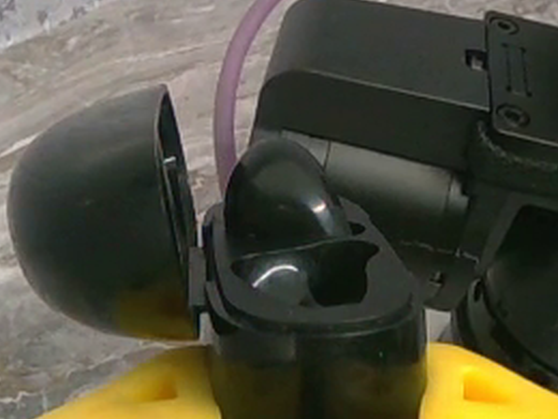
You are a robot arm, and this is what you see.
- For the spot at pixel x=460, y=252 and the spot at pixel x=101, y=407, whose distance to the camera is larger?
- The spot at pixel x=460, y=252
- What's the distance to the spot at pixel x=121, y=228 from the camera position?
- ~8.8cm
- Which is the more distant of the spot at pixel x=460, y=54 and the spot at pixel x=237, y=254?
- The spot at pixel x=460, y=54
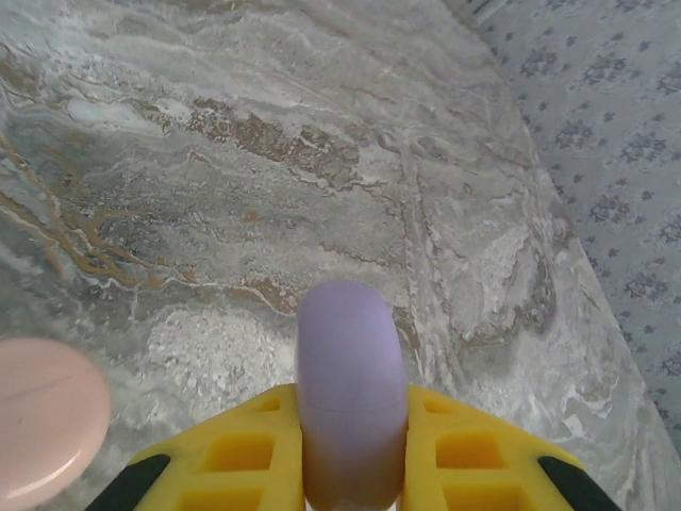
- For the spot at pixel x=105, y=83 and the spot at pixel x=258, y=70, whose distance to the camera is larger?
- The spot at pixel x=258, y=70
- What's the distance to the lilac case located at x=352, y=341 from the camera position?
- ~7.1cm
- Which is the more distant of the spot at pixel x=386, y=130 and the spot at pixel x=180, y=238?
- The spot at pixel x=386, y=130
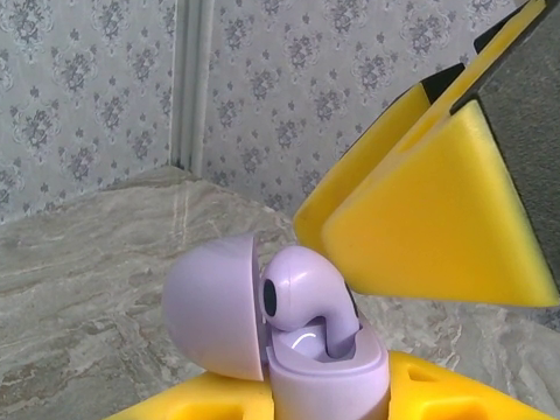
- For the open lilac case located at x=330, y=383 and the spot at pixel x=14, y=95, whose distance to the camera is larger?
- The spot at pixel x=14, y=95
- What's the distance to the spot at pixel x=375, y=351 from the camera position?
- ~7.3cm
- Which is the more distant of the spot at pixel x=350, y=19 and the spot at pixel x=410, y=179?
- The spot at pixel x=350, y=19
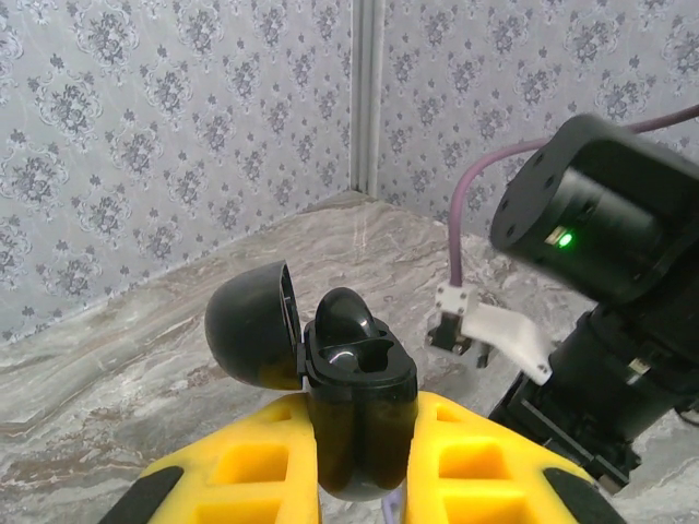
- For the black charging case located at x=360, y=405 and the spot at pixel x=547, y=176, whose distance to the camera is larger?
- The spot at pixel x=547, y=176
- What's the distance to the spot at pixel x=608, y=374 from the camera position?
- ~19.5cm
- Which is the more distant of the spot at pixel x=475, y=201 and the spot at pixel x=502, y=456?
- The spot at pixel x=475, y=201
